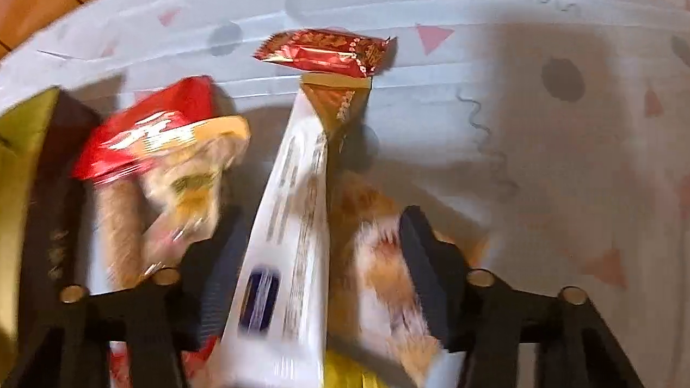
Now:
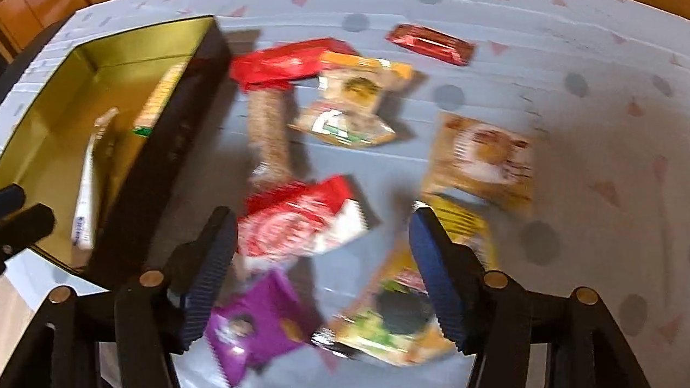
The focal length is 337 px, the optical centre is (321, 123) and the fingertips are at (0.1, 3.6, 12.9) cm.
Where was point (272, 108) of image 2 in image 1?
[118, 213]
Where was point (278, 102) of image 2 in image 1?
[127, 200]
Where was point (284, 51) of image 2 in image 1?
[130, 119]
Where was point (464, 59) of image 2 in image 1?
[373, 68]
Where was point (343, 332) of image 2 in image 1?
out of view
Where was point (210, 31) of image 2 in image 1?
[59, 105]
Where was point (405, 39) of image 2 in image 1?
[284, 53]
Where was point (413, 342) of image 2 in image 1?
out of view
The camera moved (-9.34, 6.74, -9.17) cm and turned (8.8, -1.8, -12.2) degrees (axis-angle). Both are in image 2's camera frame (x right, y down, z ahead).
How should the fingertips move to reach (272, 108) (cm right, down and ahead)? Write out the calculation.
In image 1: (118, 213)
Lens distortion: too large to triangulate
Estimated depth ≈ 26.4 cm
Right of the camera = (x − centre x) × depth / focal length = (272 − 321) × 26.4 / 337 = -3.8 cm
Down from the camera = (y − centre y) × depth / focal length = (108 − 123) × 26.4 / 337 = -1.2 cm
Offset = (right, down, depth) − fingertips = (-3.8, -1.2, 26.4) − (0.1, 3.6, 12.9) = (-3.9, -4.8, 13.5) cm
Would closing now pinch that exact spot? no
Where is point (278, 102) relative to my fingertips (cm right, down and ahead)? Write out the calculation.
In image 1: (127, 200)
Lens distortion: too large to triangulate
Estimated depth ≈ 27.2 cm
Right of the camera = (x − centre x) × depth / focal length = (278 − 321) × 27.2 / 337 = -3.5 cm
Down from the camera = (y − centre y) × depth / focal length = (102 − 123) × 27.2 / 337 = -1.7 cm
Offset = (right, down, depth) − fingertips = (-3.5, -1.7, 27.2) − (0.1, 3.6, 12.9) = (-3.6, -5.3, 14.3) cm
Would closing now pinch that exact spot? no
